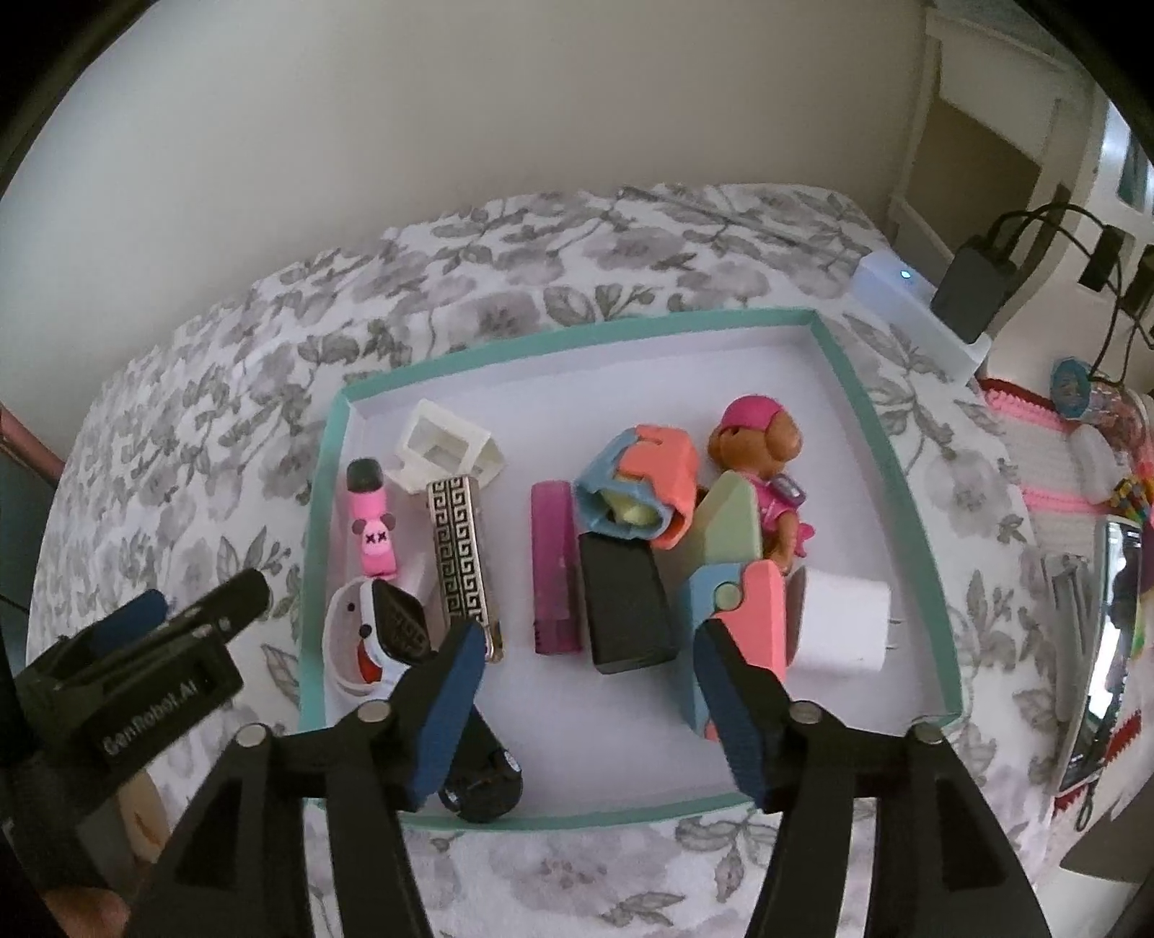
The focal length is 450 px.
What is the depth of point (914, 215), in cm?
30.5
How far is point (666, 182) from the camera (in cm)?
34.1
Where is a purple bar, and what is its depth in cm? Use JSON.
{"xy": [553, 571], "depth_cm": 19.0}
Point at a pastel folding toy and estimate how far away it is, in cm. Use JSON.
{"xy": [648, 490], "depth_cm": 15.4}
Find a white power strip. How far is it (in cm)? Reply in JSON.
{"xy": [917, 311], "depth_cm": 21.9}
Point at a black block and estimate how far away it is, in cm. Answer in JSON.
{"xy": [627, 612], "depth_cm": 15.1}
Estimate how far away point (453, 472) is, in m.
0.197
